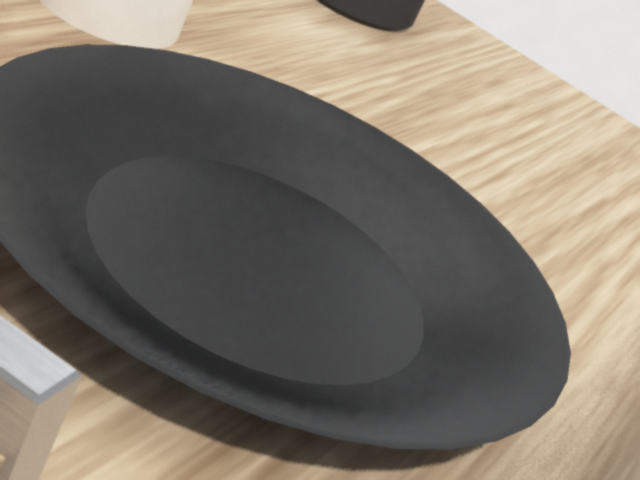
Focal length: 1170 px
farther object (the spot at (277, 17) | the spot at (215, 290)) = spot at (277, 17)
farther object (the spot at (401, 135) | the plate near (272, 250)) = spot at (401, 135)
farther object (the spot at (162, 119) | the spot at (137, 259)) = spot at (162, 119)
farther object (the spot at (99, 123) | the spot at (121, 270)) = spot at (99, 123)
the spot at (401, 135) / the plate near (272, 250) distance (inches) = 7
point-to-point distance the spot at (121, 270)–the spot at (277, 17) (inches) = 12
